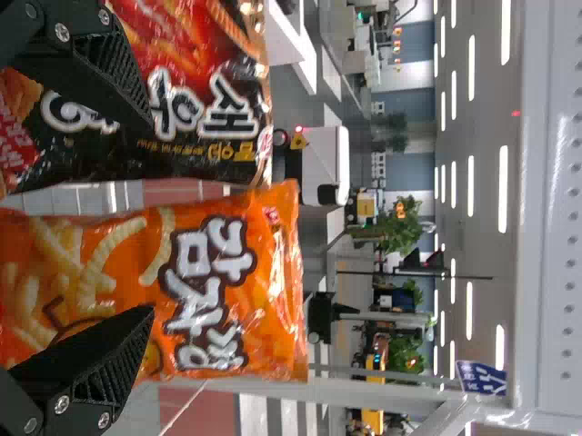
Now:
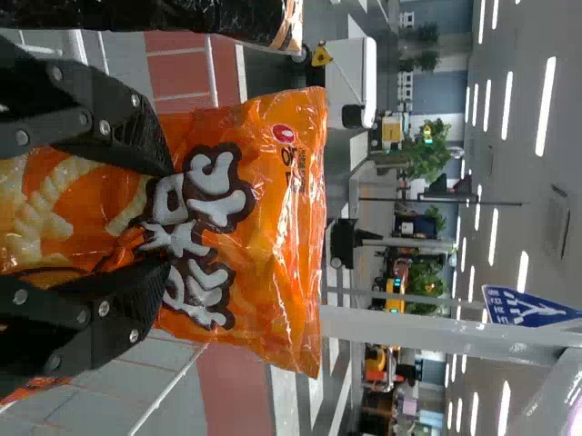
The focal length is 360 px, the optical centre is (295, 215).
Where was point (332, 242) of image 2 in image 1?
[309, 316]
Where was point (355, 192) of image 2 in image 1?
[332, 265]
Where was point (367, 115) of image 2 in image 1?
[341, 194]
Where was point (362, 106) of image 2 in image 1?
[336, 186]
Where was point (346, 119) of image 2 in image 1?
[321, 198]
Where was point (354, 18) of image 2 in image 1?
[329, 106]
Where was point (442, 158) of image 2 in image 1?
[415, 232]
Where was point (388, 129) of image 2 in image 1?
[363, 204]
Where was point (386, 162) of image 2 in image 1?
[361, 236]
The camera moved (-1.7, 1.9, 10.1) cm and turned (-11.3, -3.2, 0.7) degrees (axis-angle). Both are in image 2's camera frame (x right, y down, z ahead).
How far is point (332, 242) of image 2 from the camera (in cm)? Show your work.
In image 1: (309, 316)
Lens distortion: small
Corrected for the turn = (309, 316) rotated by (11.3, 3.2, -0.7) degrees = (329, 242)
Disparity in x = 329 - 332 = -3 px, too small to triangulate
Estimated depth: about 470.0 cm
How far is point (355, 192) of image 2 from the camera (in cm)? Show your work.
In image 1: (332, 265)
Lens distortion: small
Corrected for the turn = (332, 265) rotated by (11.3, 3.2, -0.7) degrees = (352, 193)
Disparity in x = 352 - 355 = -3 px, too small to triangulate
Estimated depth: about 567.8 cm
